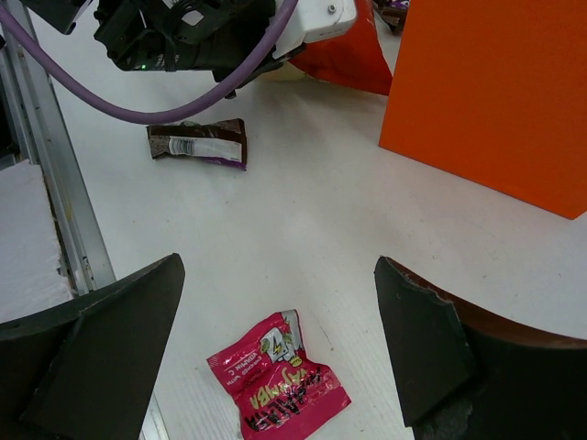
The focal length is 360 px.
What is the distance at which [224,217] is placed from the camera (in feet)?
1.25

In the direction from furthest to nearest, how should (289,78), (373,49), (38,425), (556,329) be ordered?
(289,78) > (373,49) > (556,329) > (38,425)

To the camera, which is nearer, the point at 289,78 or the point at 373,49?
the point at 373,49

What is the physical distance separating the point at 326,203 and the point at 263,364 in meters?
0.17

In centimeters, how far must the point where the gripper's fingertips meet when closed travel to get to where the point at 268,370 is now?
18.3

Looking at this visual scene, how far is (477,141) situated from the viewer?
1.098 ft

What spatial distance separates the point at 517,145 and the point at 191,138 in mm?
320

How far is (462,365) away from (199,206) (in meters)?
0.35

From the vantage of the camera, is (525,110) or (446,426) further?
(525,110)

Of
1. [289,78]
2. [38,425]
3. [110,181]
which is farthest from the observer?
[289,78]

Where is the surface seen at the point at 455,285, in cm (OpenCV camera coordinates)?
(15.1, 5.6, 33.3)

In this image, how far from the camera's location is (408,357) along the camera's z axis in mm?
109

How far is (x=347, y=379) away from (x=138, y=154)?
337 mm

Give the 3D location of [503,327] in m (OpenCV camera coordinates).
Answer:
(0.046, 0.022, 0.077)

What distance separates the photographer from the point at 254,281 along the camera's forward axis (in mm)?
347

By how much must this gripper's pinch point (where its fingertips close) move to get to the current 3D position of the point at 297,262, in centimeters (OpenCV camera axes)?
(1.0, 2.0, 20.4)

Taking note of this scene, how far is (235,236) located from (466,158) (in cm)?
24.6

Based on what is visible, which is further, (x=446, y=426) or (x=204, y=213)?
(x=204, y=213)

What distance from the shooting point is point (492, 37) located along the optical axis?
0.829ft

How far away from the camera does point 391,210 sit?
14.61 inches

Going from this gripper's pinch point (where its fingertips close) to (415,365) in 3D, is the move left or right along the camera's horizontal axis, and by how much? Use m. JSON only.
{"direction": "right", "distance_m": 0.042}

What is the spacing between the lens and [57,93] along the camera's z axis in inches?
18.68

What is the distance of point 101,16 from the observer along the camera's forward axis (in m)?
0.24

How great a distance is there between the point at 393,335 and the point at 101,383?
0.297 feet

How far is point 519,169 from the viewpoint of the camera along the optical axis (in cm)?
33.7

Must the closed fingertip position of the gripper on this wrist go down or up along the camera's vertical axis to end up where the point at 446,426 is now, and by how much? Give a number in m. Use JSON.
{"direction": "down", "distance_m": 0.030}

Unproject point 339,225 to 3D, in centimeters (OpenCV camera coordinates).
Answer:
(4.7, 0.0, 36.8)
